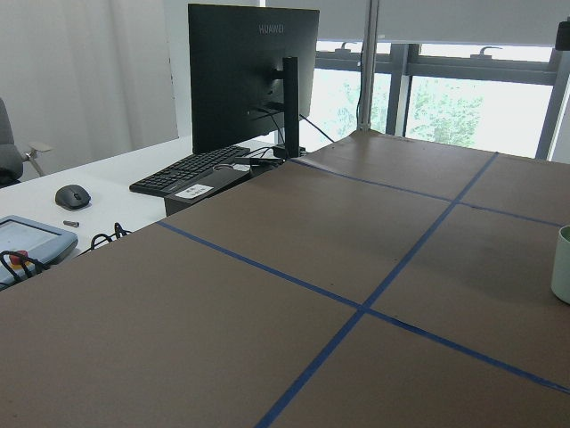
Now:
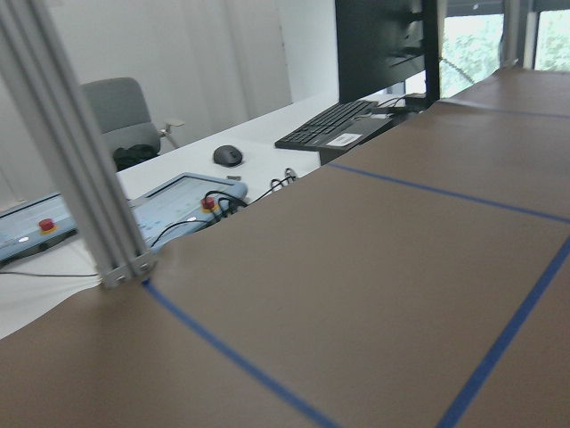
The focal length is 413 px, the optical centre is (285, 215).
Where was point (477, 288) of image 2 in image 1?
out of view
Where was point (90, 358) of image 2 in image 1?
out of view
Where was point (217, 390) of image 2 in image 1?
out of view
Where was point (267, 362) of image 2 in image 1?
out of view
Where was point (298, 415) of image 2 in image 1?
out of view
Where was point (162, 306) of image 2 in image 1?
out of view
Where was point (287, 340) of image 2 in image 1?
out of view
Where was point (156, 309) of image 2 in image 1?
out of view
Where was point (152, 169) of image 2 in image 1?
out of view
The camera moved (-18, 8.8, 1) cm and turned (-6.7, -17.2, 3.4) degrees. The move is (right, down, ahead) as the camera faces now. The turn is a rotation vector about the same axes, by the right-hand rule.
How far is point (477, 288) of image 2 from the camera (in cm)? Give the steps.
Same point in image 1: out of view, so can't triangulate
Estimated depth ~ 37.7 cm
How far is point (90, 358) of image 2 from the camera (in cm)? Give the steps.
Same point in image 1: out of view, so can't triangulate
Estimated depth ~ 39.7 cm
